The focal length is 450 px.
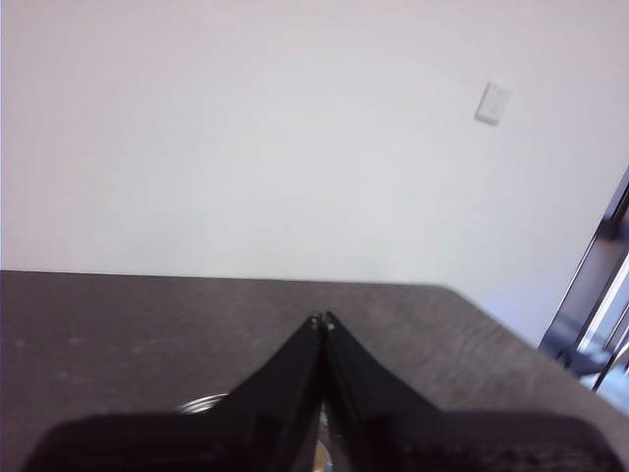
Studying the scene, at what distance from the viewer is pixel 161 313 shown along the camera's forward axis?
746 millimetres

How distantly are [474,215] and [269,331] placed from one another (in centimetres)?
65.2

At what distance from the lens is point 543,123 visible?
3.641 ft

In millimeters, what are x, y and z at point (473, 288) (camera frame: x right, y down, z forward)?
(435, 149, 1285)

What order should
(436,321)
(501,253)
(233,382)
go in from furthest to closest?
(501,253)
(436,321)
(233,382)

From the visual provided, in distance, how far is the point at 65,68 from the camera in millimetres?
653

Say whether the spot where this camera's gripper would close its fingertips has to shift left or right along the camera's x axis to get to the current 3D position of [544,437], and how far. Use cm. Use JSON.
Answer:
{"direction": "right", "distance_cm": 2.7}

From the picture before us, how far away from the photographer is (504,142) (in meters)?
1.088

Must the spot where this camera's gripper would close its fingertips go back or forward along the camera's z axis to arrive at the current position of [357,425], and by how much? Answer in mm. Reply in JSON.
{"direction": "back", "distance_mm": 57}

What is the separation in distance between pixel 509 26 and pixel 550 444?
1.078 metres

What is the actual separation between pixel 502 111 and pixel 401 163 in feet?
0.914

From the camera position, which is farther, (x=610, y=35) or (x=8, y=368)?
(x=610, y=35)

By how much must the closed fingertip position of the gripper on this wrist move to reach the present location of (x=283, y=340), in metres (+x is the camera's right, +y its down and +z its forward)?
(-0.066, 0.153, 0.639)

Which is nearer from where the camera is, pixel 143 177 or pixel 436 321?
pixel 143 177

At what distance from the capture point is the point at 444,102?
3.176 feet

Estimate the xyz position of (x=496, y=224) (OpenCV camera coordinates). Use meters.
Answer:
(0.472, -0.032, 1.207)

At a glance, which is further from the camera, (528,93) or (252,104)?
(528,93)

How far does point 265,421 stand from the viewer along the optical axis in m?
0.063

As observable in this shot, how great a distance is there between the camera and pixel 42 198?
714mm

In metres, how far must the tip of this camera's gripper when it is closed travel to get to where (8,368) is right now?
0.574

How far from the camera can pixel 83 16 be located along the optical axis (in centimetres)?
63.6

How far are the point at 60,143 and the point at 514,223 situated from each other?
108.3 cm

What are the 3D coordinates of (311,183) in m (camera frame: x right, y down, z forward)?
(-0.022, -0.110, 0.919)

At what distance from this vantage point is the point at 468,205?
113.4 centimetres

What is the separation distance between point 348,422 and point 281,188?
0.825 metres

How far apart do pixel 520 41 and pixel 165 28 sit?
0.738 meters

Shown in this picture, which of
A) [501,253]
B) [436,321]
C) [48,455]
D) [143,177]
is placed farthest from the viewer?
[501,253]
